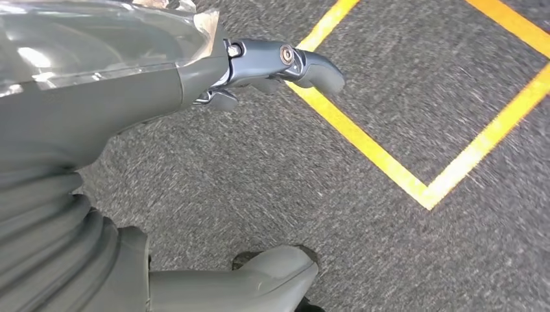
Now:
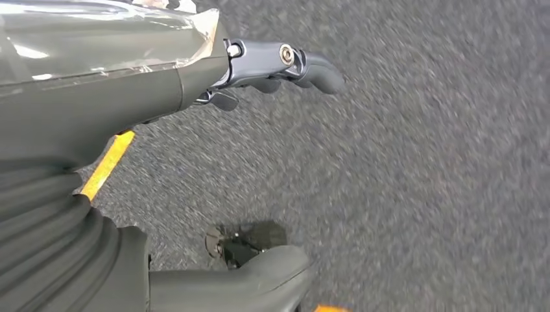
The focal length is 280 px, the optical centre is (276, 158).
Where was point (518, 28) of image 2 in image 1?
out of view
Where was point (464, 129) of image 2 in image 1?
[522, 142]
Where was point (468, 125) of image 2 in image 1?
[528, 137]
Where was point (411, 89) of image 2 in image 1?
[456, 99]
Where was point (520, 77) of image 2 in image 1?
out of view
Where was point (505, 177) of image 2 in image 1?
out of view
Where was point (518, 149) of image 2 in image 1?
out of view
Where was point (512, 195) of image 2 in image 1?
out of view
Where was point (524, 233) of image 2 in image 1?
out of view
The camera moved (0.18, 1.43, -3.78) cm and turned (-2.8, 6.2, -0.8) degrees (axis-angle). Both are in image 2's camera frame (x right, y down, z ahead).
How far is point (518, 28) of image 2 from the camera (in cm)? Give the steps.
Match in image 1: out of view, so can't triangulate
Depth: about 70.4 cm
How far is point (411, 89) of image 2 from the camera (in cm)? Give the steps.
Match in image 1: (456, 99)
Lens distortion: small
Corrected for the turn = (456, 99) rotated by (2.8, -6.2, 0.8) degrees = (418, 91)
Shift in x = 418 - 411 = 7 px, too small to triangulate
Depth: about 72.3 cm
